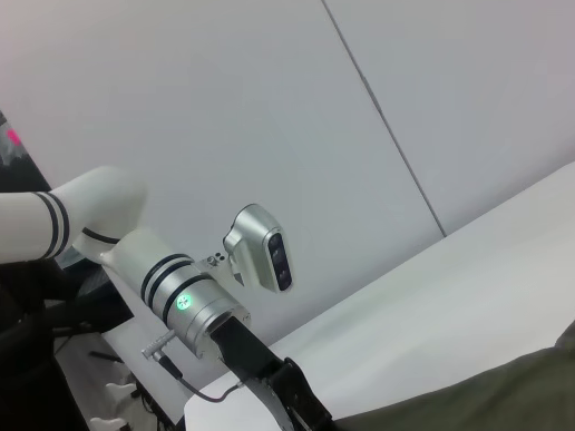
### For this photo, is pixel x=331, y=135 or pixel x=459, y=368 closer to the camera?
Pixel x=459, y=368

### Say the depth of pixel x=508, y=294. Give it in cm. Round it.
64 cm

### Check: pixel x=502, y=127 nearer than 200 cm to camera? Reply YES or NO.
YES

